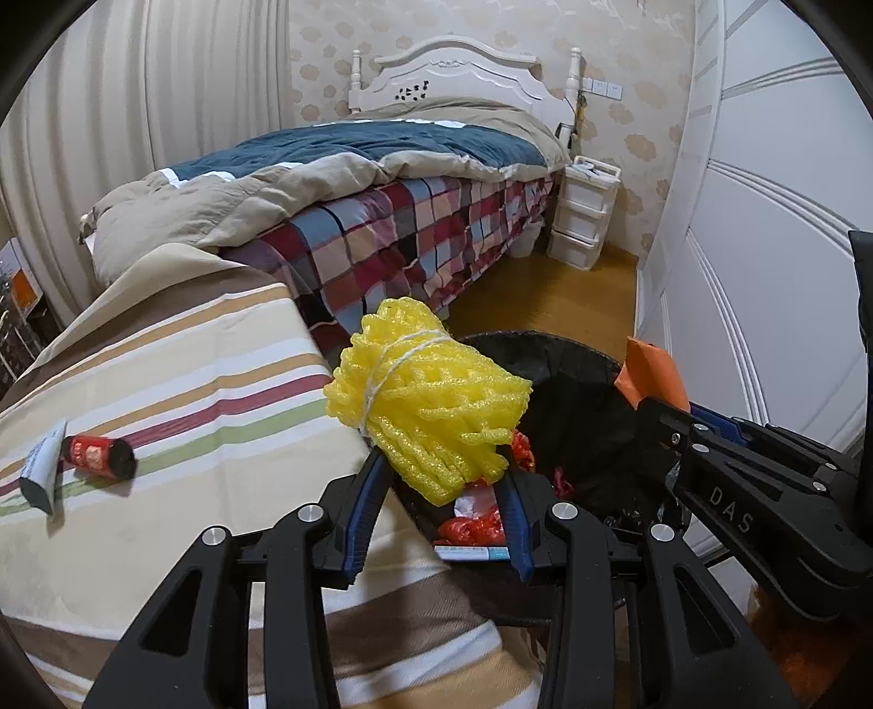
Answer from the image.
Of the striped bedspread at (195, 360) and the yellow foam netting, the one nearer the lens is the yellow foam netting.
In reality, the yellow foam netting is 61 millimeters wide.
